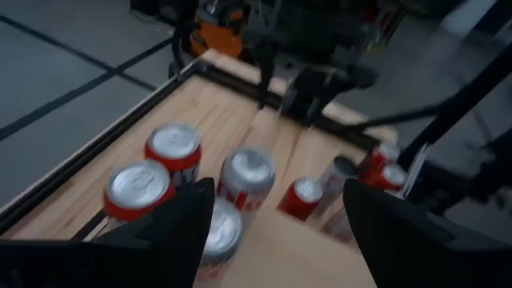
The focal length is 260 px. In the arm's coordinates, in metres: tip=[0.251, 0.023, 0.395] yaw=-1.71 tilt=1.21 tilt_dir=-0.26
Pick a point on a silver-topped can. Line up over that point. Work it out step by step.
Silver-topped can: pixel (139, 188)
Spot straight below the gripper: below the picture
Error right in the picture ≈ -0.085 m
Error up in the picture ≈ 0.084 m
Picture right, in the arm's axes = (cos(yaw), sin(yaw)) = (cos(-1.71), sin(-1.71)) = (-0.139, -0.990)
Picture up, in the arm's axes = (-sin(yaw), cos(yaw)) = (0.990, -0.139)
Move = error right * picture right + error up * picture up = -0.085 * (-0.139, -0.990) + 0.084 * (0.990, -0.139) = (0.095, 0.072) m
Goal = tip + move = (0.251, 0.023) + (0.095, 0.072) = (0.346, 0.095) m
Length of the move = sqrt(0.095^2 + 0.072^2) = 0.119 m
Lined up to begin with (within 0.02 m)? 0.119 >= 0.02, so no
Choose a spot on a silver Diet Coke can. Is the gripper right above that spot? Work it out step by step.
Silver Diet Coke can: pixel (248, 173)
Spot straight below the gripper: below the picture
Error right in the picture ≈ 0.018 m
Error up in the picture ≈ 0.127 m
Picture right, in the arm's axes = (cos(yaw), sin(yaw)) = (cos(-1.71), sin(-1.71)) = (-0.139, -0.990)
Picture up, in the arm's axes = (-sin(yaw), cos(yaw)) = (0.990, -0.139)
Move = error right * picture right + error up * picture up = 0.018 * (-0.139, -0.990) + 0.127 * (0.990, -0.139) = (0.123, -0.035) m
Goal = tip + move = (0.251, 0.023) + (0.123, -0.035) = (0.374, -0.012) m
Length of the move = sqrt(0.123^2 + (-0.035)^2) = 0.128 m
Lined up (within 0.02 m)? 0.128 >= 0.02, so no
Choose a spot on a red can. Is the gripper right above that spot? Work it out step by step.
Red can: pixel (298, 205)
Spot straight below the gripper: below the picture
Error right in the picture ≈ 0.152 m
Error up in the picture ≈ 0.217 m
Picture right, in the arm's axes = (cos(yaw), sin(yaw)) = (cos(-1.71), sin(-1.71)) = (-0.139, -0.990)
Picture up, in the arm's axes = (-sin(yaw), cos(yaw)) = (0.990, -0.139)
Move = error right * picture right + error up * picture up = 0.152 * (-0.139, -0.990) + 0.217 * (0.990, -0.139) = (0.194, -0.181) m
Goal = tip + move = (0.251, 0.023) + (0.194, -0.181) = (0.445, -0.158) m
Length of the move = sqrt(0.194^2 + (-0.181)^2) = 0.265 m
Lined up (within 0.02 m)? 0.265 >= 0.02, so no
